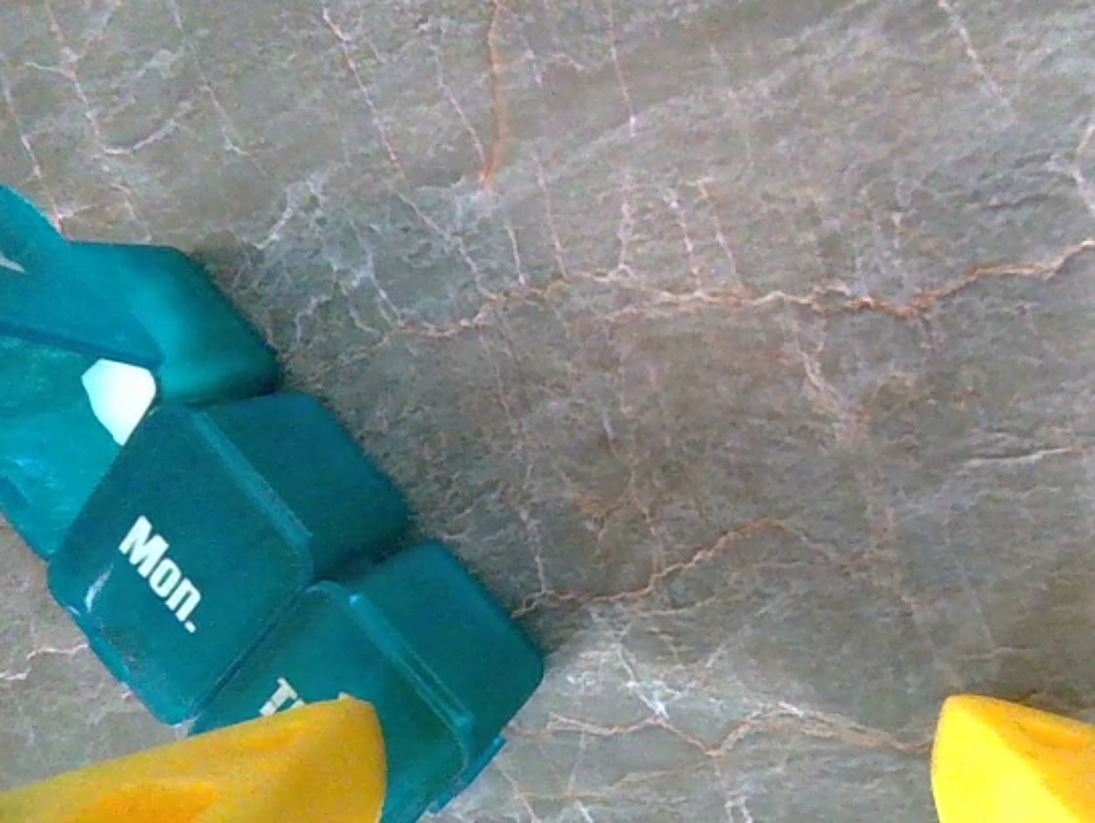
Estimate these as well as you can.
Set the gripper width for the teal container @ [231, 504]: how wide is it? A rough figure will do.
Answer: 3 centimetres
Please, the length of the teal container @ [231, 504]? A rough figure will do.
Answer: 4 centimetres
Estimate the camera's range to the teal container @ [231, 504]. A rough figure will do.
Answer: 9 centimetres
